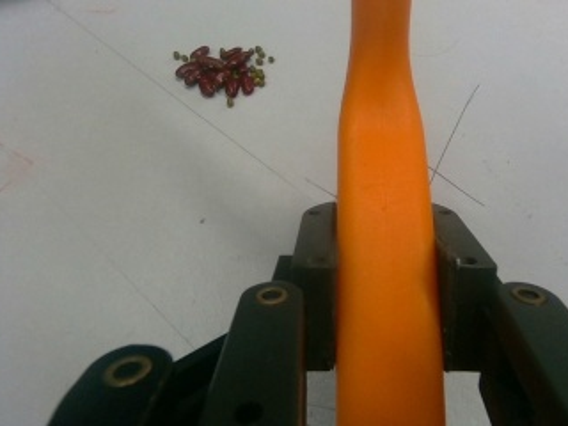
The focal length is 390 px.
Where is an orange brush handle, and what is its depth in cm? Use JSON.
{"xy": [391, 387], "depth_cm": 7.5}
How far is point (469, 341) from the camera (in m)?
0.078
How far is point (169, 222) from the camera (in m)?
0.202
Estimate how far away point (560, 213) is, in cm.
21.3
